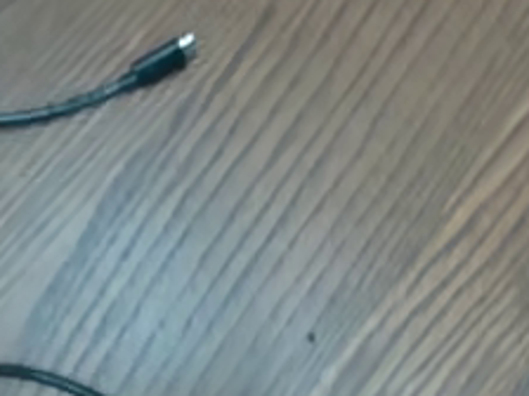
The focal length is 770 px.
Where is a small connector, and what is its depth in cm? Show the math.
Pixel: (168, 60)
Endpoints: (129, 78), (197, 45)
Size in pixels = √((197 − 129)² + (78 − 45)²) = 76 px
Actual size ≈ 3.3 cm
Depth = focal length × actual size ÷ size in pixels = 770 × 3.3 ÷ 76 = 33.4 cm
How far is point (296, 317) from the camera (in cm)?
32.8
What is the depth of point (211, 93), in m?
0.335
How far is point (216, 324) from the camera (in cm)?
32.1
